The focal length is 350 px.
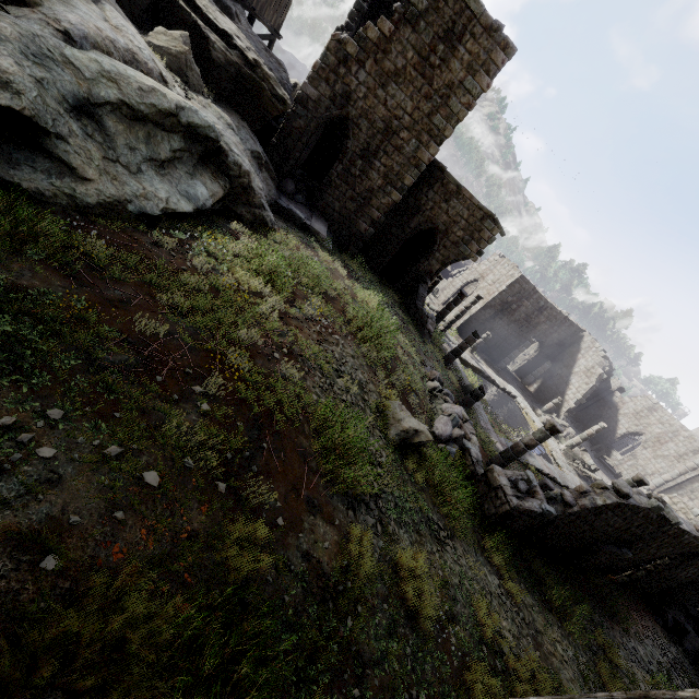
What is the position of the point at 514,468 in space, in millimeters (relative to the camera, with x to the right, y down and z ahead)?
(8233, 5897, 17391)

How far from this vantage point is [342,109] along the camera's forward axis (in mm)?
14555

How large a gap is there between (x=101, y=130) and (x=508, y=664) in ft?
41.2

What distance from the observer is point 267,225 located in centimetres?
1170

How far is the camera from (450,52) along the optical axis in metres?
13.6

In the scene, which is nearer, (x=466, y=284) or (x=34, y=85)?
(x=34, y=85)

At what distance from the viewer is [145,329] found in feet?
14.9

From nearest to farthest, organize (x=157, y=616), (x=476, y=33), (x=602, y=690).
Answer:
(x=157, y=616) < (x=602, y=690) < (x=476, y=33)

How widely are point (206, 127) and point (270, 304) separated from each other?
4.96m

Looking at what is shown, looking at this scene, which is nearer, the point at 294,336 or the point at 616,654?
the point at 294,336

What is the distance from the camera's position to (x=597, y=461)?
31.4 metres

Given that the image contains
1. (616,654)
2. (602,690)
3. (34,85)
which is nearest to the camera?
(34,85)

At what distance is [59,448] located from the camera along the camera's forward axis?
289 centimetres

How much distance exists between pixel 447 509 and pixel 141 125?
10.8m

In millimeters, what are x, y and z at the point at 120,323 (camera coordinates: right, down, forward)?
(-2836, -318, 4332)

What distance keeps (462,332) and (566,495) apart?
20906 mm

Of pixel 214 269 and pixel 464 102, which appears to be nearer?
pixel 214 269

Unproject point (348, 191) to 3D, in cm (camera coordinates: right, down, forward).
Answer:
(-3, -740, 1639)

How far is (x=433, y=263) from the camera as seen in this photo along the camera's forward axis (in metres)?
19.8

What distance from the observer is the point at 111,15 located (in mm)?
8328

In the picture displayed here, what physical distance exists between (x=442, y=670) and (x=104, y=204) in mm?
9411

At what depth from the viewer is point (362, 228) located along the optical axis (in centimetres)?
1736

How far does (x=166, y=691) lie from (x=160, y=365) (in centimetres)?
306
